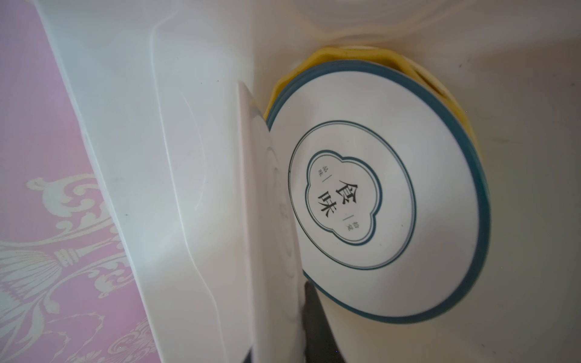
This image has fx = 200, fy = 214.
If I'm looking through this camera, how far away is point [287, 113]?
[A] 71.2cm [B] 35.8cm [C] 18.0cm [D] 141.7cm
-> C
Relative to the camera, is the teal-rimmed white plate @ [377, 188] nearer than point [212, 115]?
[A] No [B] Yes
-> B
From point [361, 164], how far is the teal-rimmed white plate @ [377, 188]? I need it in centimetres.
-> 1.9cm
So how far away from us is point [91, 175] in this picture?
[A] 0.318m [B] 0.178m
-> B
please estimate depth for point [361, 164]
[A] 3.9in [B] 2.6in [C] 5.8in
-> C
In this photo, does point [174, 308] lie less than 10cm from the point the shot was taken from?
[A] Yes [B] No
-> B
